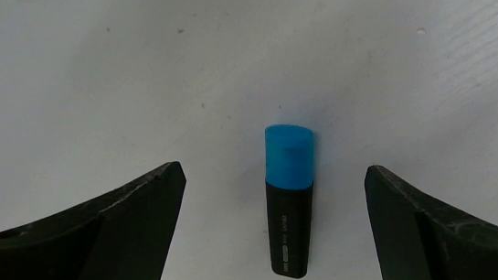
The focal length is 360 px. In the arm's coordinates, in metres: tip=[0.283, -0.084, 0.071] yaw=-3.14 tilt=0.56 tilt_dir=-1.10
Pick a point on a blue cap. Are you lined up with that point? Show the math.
Blue cap: pixel (289, 158)
Where the gripper would land: (298, 134)
Gap right in the image ~ -0.004 m
Gap up in the image ~ -0.012 m
Image right, in the arm's axes = (cos(yaw), sin(yaw)) = (cos(-3.14), sin(-3.14)) = (-1.000, -0.002)
Image up, in the arm's axes = (-sin(yaw), cos(yaw)) = (0.002, -1.000)
Move = gap right * image right + gap up * image up = -0.004 * (-1.000, -0.002) + (-0.012) * (0.002, -1.000) = (0.004, 0.012) m
Target = tip + move = (0.283, -0.084) + (0.004, 0.012) = (0.287, -0.072) m
Distance to move = sqrt(0.004**2 + 0.012**2) = 0.013 m
Lined up (within 0.02 m)? 0.013 < 0.02, so yes
